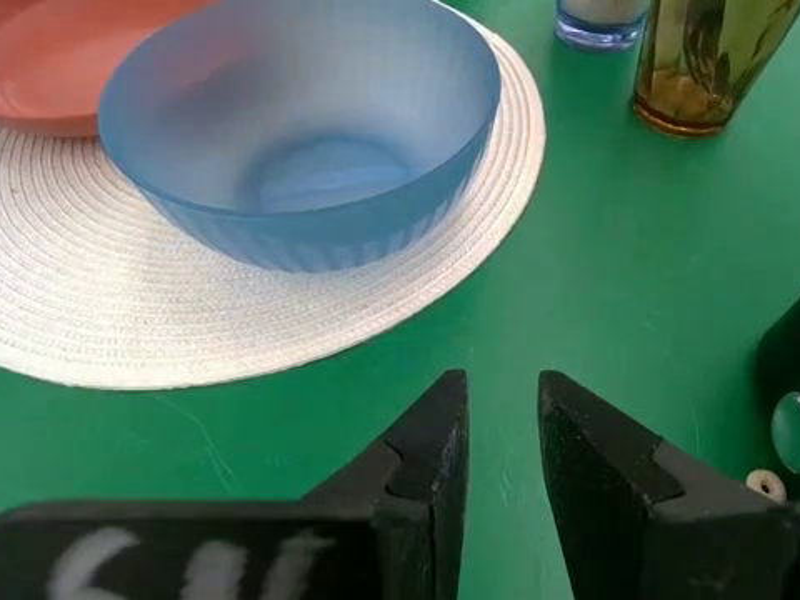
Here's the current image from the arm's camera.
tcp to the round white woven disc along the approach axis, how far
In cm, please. 14.6 centimeters.
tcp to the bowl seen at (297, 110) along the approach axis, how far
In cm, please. 23.5 centimeters.
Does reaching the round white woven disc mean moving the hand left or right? Left.
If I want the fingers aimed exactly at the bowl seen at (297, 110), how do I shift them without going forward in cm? 9.9 centimeters left, 5.0 centimeters up.
